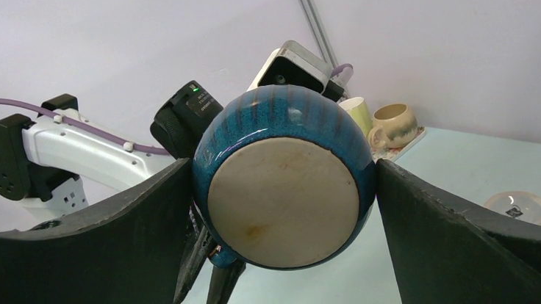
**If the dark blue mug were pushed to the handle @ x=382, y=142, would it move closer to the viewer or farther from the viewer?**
Farther.

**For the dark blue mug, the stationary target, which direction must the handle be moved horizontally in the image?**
Left.

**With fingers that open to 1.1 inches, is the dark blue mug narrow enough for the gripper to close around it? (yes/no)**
No.

